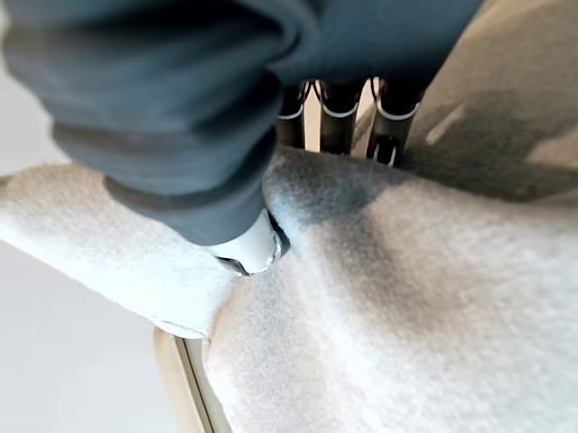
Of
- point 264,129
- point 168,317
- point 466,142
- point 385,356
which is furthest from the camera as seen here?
point 168,317

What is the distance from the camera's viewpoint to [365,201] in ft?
0.36

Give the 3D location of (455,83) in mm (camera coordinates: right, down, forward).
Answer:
(78, -65, 125)

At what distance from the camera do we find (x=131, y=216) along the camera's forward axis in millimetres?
109

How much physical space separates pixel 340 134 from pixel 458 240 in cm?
6.6

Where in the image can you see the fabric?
(407, 297)

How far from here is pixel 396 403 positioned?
0.307 feet

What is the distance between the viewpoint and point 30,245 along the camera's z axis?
11.0 cm

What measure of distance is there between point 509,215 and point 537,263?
15 millimetres

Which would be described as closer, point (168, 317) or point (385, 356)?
point (385, 356)

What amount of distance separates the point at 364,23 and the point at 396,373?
0.320 ft

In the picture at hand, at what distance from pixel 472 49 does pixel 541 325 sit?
0.377ft

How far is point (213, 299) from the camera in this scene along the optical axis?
0.13 metres

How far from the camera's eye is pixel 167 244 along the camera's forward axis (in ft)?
0.37

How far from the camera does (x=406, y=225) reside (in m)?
0.10

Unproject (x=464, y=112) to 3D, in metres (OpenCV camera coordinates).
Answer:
(0.079, -0.050, 0.120)

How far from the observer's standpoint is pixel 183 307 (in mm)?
134

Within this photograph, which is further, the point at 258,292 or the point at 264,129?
the point at 258,292
